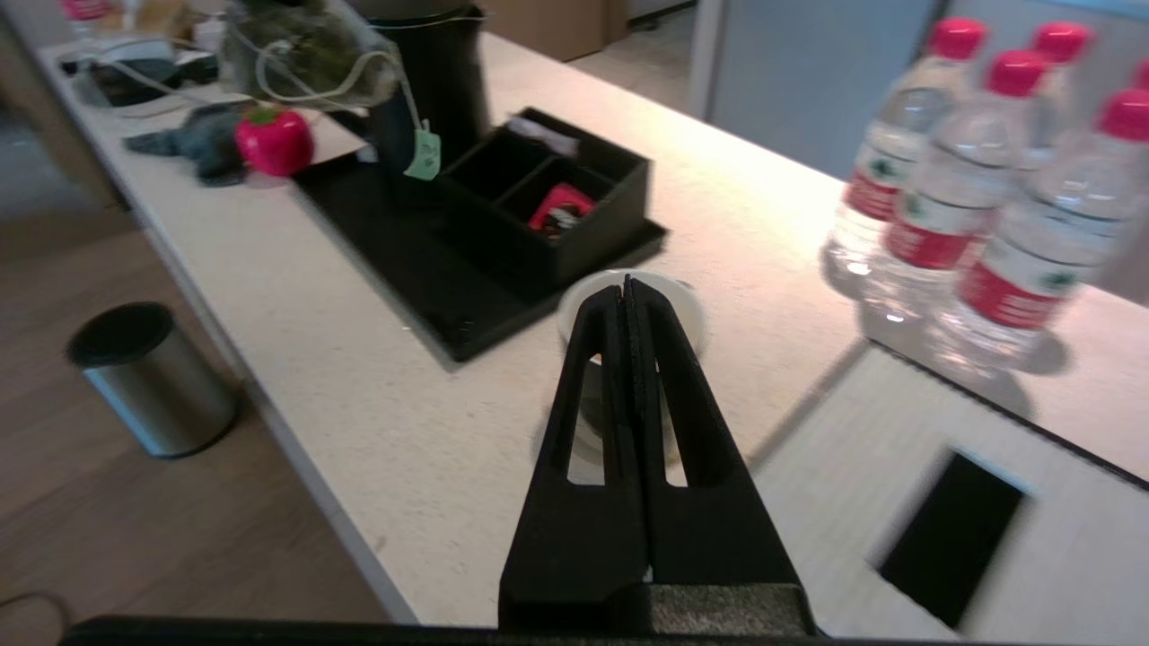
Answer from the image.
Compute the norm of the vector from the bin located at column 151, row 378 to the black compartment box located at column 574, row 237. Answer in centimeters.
About 127 centimeters.
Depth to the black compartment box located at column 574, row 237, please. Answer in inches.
About 19 inches.
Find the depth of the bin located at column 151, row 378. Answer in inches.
About 51 inches.
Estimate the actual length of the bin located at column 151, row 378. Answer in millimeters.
About 397 millimeters.
